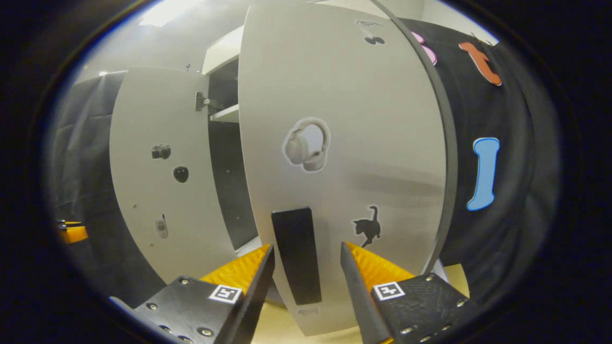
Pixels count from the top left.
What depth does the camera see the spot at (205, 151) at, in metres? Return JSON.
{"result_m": 0.362}
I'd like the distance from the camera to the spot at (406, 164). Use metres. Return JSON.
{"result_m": 0.176}
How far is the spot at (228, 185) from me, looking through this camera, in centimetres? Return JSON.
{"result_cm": 44.3}
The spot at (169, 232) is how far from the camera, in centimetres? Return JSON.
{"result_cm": 25.0}
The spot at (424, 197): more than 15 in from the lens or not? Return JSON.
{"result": false}
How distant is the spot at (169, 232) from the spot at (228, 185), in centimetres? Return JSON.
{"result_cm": 22.5}
